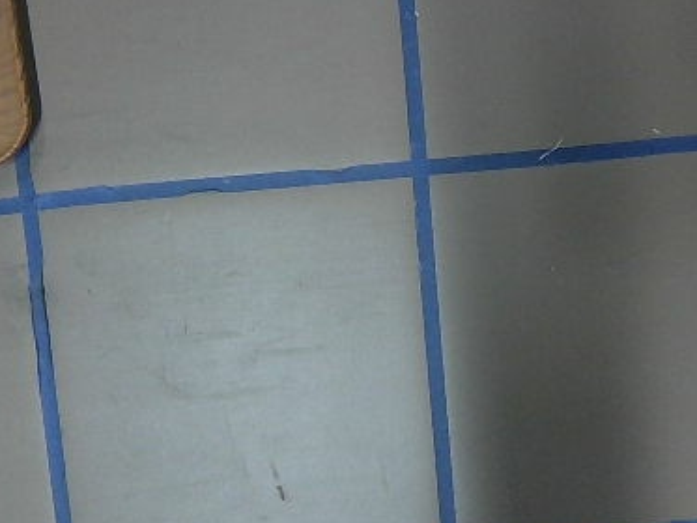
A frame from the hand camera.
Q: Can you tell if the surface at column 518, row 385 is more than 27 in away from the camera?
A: No.
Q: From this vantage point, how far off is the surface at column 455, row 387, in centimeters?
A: 53.5 cm.
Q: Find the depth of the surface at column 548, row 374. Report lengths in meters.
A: 0.529 m.
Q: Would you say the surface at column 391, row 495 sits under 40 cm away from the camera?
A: No.
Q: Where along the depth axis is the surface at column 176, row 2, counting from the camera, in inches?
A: 20.8 in.
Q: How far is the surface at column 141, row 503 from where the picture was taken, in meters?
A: 0.558 m.
